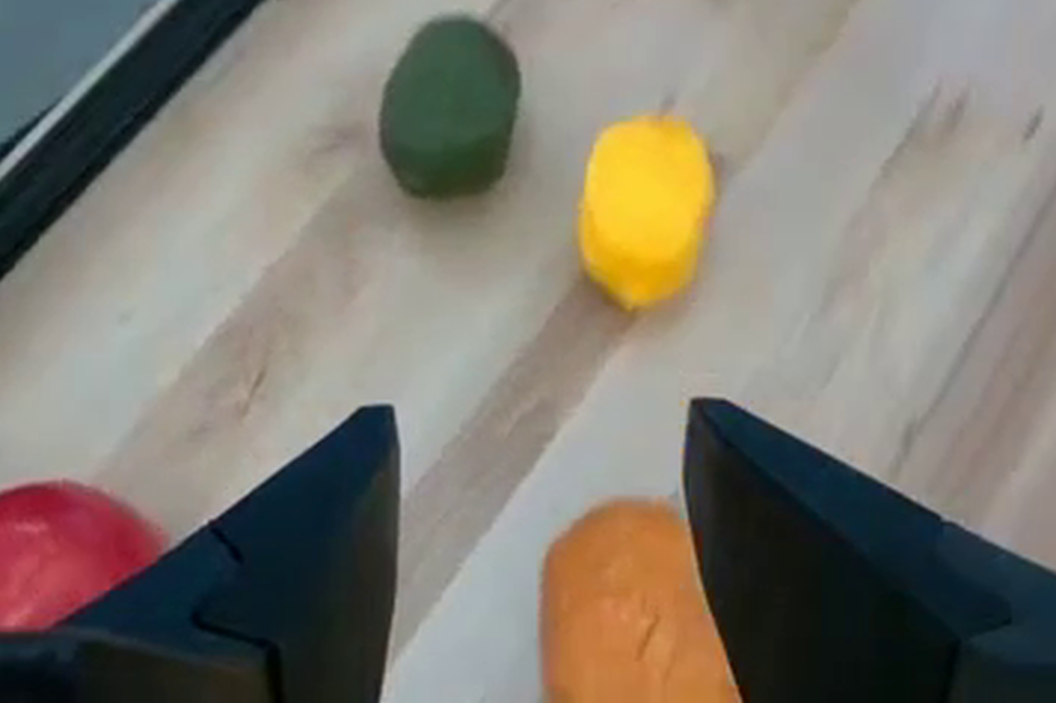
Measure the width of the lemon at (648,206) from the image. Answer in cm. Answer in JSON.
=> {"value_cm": 4.4}
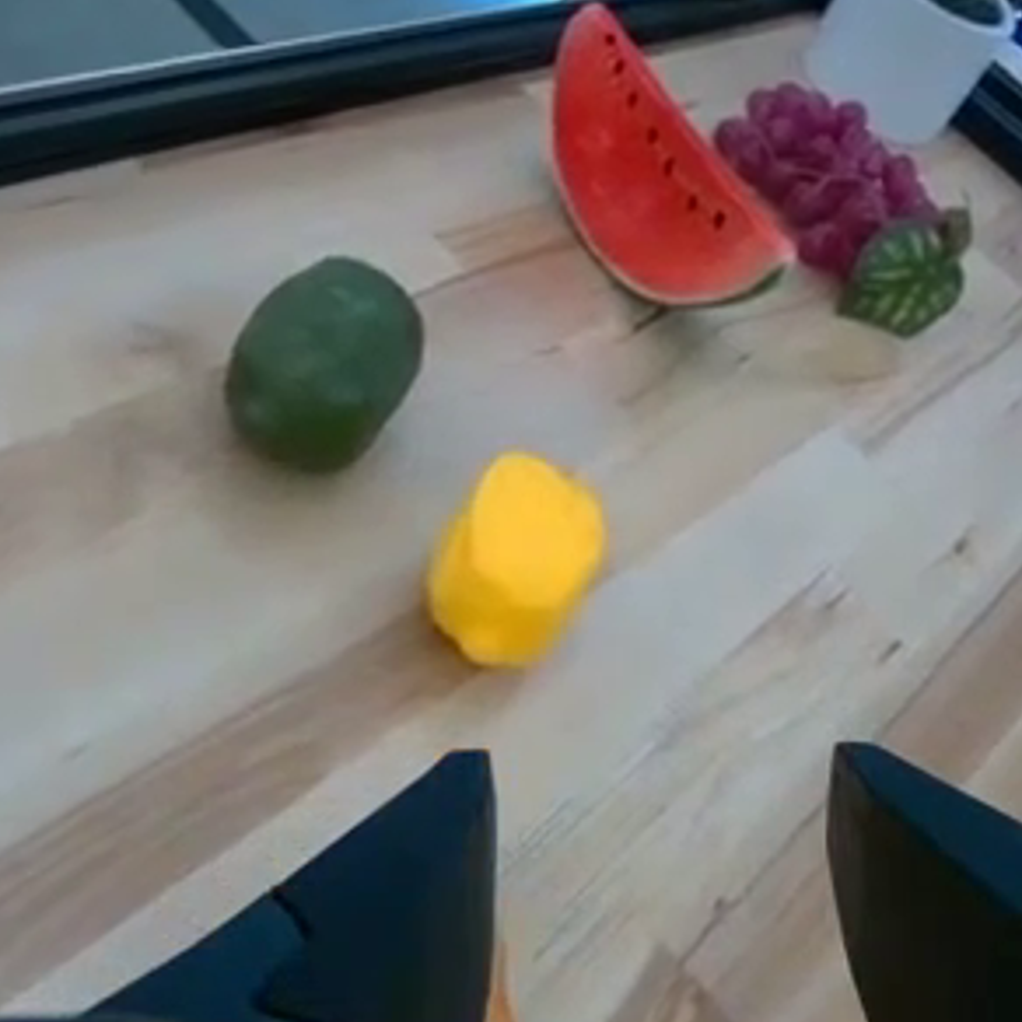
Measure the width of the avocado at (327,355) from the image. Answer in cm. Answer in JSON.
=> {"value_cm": 5.0}
